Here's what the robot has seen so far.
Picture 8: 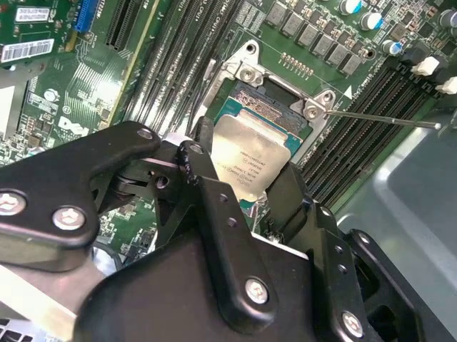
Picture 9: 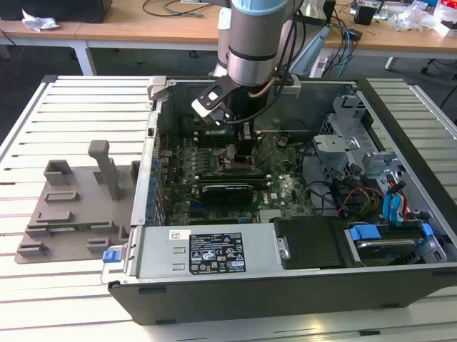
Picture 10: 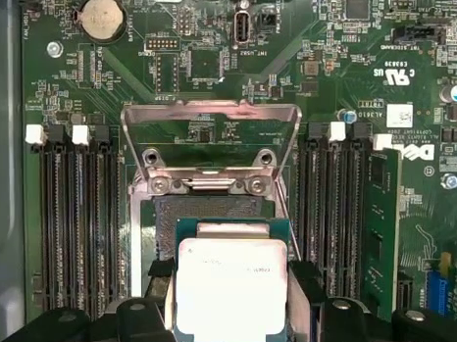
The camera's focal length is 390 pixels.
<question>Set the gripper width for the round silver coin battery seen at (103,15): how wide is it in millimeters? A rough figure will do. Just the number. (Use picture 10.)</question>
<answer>20</answer>
